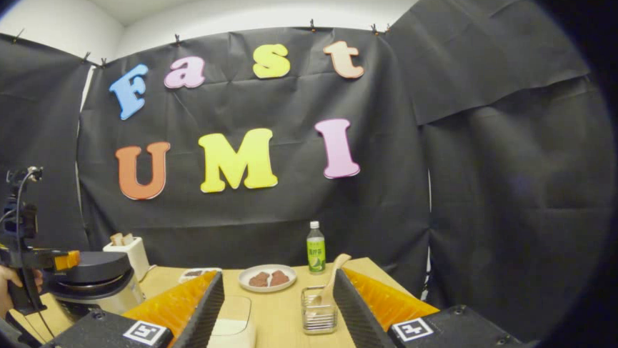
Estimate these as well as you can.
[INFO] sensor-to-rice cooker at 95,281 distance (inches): 10.2
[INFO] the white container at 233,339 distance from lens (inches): 11.9
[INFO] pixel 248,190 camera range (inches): 39.1
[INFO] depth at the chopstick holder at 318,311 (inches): 15.9
